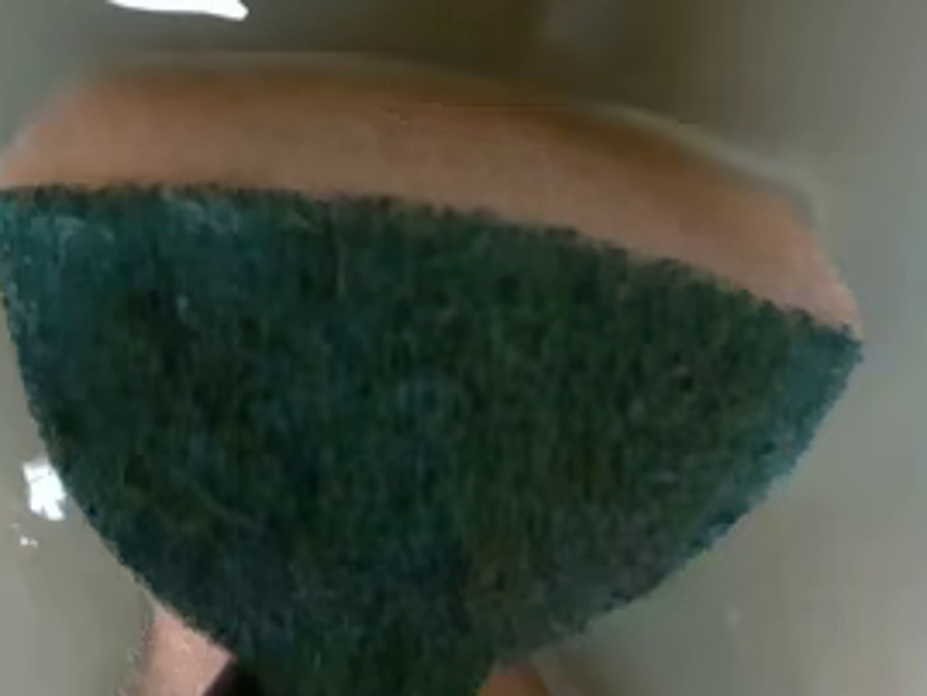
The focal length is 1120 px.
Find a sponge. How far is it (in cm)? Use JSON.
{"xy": [435, 339], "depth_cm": 6.7}
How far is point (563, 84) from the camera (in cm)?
8.5
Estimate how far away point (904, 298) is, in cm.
9.2
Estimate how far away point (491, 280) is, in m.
0.066
